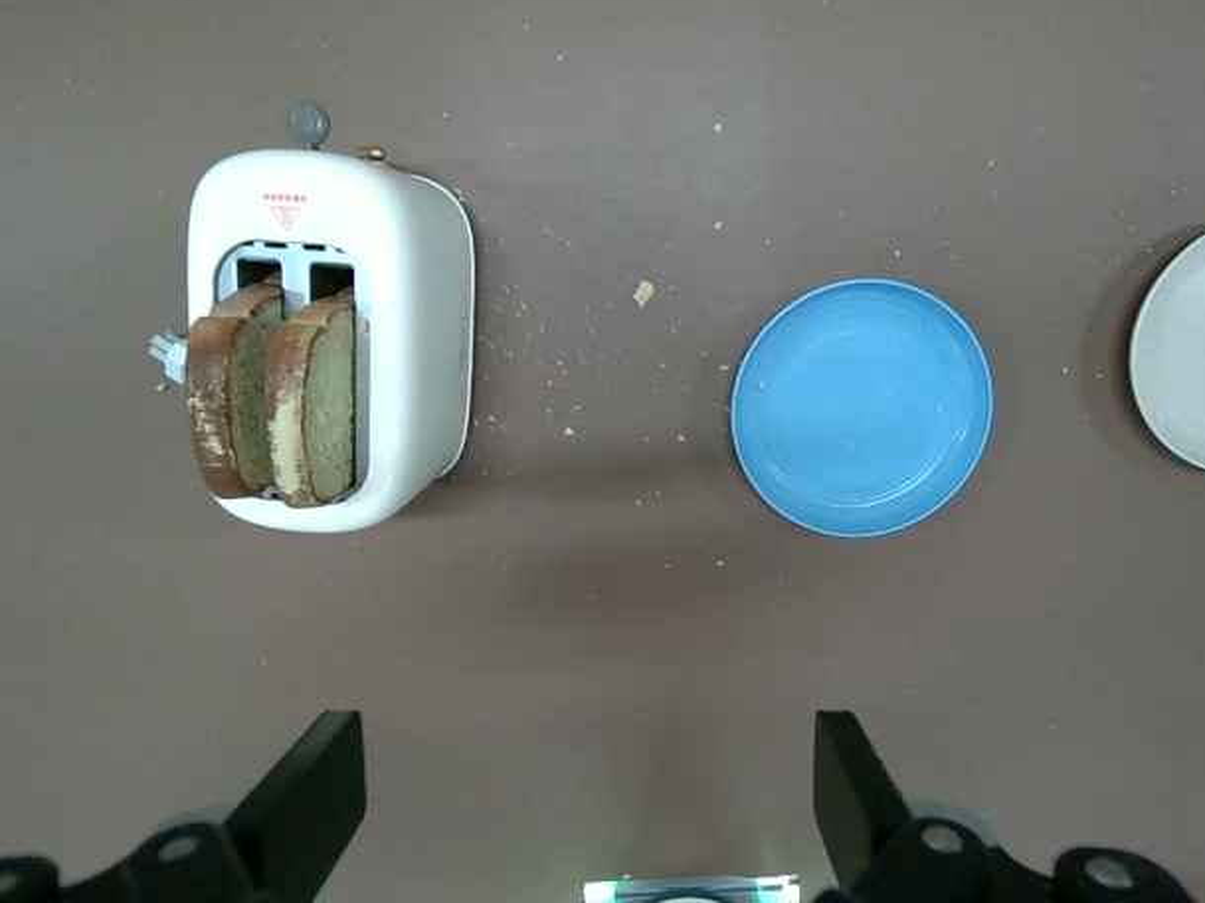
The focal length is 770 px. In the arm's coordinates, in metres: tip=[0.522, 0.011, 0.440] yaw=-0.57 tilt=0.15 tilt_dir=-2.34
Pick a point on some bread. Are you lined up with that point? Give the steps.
Bread: at (309, 399)
Going straight down, the gripper lands at: (642, 382)
Gap right in the image ≈ -0.159 m
Gap up in the image ≈ 0.032 m, ignoring height (the point only appears below the landing spot because of the viewpoint)
Image right, in the arm's axes = (cos(yaw), sin(yaw)) = (cos(-0.57), sin(-0.57)) = (0.842, -0.540)
Image up, in the arm's axes = (-sin(yaw), cos(yaw)) = (0.540, 0.842)
Move = gap right × image right + gap up × image up = -0.159 × (0.842, -0.540) + 0.032 × (0.540, 0.842) = (-0.117, 0.113) m
Goal = tip + move = (0.522, 0.011) + (-0.117, 0.113) = (0.405, 0.124) m
Distance to move = √((-0.117)² + 0.113²) = 0.163 m
Lined up (within 0.02 m)? 0.163 ≥ 0.02, so no
